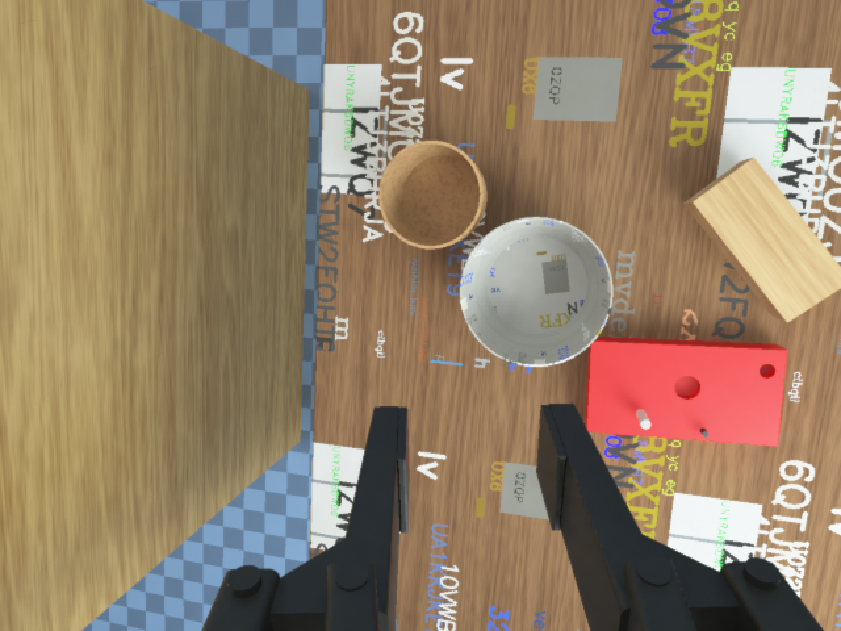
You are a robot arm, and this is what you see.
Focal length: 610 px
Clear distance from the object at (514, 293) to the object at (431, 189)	11 mm
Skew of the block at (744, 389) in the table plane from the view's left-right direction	0°
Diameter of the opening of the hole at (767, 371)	11 mm
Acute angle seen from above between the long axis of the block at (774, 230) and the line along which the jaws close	52°
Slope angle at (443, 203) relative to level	0°
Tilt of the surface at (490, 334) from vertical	13°
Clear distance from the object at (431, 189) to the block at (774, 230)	148 mm
